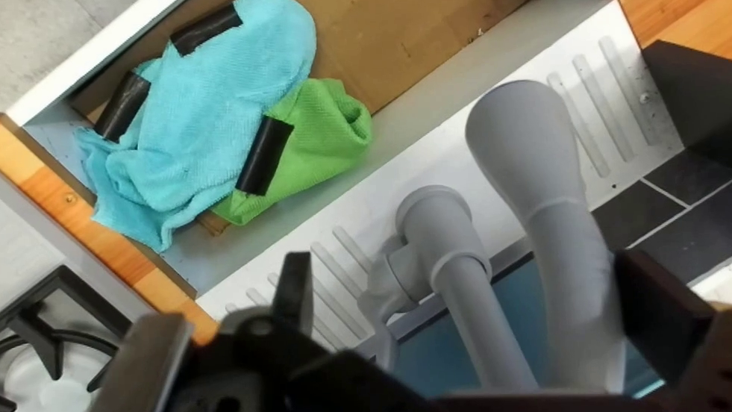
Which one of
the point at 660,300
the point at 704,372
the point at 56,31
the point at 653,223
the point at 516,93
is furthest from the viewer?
the point at 56,31

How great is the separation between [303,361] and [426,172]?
26.3cm

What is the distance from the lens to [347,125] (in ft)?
1.083

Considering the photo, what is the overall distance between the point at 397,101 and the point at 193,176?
6.84 inches

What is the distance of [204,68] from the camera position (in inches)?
14.77

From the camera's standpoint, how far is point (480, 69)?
14.87 inches

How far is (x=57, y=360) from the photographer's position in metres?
0.330

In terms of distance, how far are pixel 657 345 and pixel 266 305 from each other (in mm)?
282

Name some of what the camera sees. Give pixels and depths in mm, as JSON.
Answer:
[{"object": "nozzle", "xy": [526, 133], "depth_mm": 195}]

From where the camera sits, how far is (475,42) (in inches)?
16.81

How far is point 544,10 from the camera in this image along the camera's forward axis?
389mm

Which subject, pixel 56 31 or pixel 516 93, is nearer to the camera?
pixel 516 93

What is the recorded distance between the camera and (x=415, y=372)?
30.2 centimetres

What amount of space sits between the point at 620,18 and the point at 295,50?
8.00 inches

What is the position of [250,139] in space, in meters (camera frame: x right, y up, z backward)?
(-0.071, 0.041, -0.339)

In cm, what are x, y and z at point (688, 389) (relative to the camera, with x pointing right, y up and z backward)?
(5.1, -2.9, -8.7)

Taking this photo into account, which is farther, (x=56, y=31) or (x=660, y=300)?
(x=56, y=31)

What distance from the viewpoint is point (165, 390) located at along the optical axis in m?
0.094
